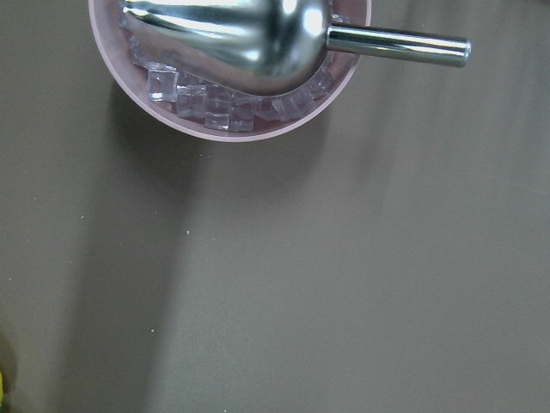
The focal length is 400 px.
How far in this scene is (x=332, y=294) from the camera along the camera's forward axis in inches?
15.43

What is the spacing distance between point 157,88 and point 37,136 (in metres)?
0.143

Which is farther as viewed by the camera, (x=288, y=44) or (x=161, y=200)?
(x=161, y=200)

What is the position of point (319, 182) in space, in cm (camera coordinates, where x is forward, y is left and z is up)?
(38.9, -4.2, 2.2)

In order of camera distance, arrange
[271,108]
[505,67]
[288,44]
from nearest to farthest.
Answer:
[288,44] < [271,108] < [505,67]

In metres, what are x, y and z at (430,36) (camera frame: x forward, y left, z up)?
(0.267, -0.104, 0.113)

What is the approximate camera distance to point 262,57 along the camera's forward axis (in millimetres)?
278

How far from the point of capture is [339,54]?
1.041 ft

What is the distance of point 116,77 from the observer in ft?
0.917

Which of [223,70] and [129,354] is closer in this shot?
[223,70]

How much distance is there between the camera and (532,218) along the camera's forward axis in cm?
40.7

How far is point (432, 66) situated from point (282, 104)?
0.593 feet

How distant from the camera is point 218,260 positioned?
0.382 metres

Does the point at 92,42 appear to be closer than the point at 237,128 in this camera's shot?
No

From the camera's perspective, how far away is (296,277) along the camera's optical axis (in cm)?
38.9

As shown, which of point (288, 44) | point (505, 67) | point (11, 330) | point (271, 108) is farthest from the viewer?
point (505, 67)

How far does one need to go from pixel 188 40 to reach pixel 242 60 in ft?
0.137

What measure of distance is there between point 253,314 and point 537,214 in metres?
0.306

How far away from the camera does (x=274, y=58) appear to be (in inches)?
10.95

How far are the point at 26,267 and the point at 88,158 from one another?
0.381ft

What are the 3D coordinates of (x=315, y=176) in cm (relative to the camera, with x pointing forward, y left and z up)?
(38.8, -3.9, 2.8)

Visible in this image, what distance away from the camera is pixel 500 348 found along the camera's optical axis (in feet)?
1.334

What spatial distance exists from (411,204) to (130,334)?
30.0 cm
